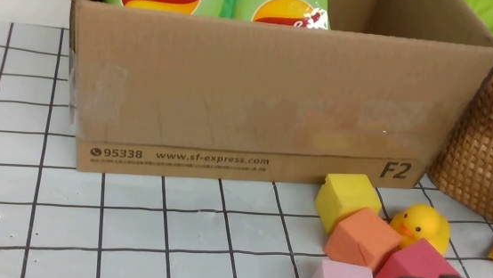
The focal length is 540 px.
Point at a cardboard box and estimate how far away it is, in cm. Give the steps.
Pixel: (178, 94)
Edge pixels: (71, 73), (492, 73)
Apparent size = 492 - 71 = 421 px
True size ≈ 31.0 cm
Depth = focal length × true size / apparent size = 540 × 31.0 / 421 = 39.8 cm
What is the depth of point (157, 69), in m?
0.375
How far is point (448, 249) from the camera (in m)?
0.469
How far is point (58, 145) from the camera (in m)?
0.471
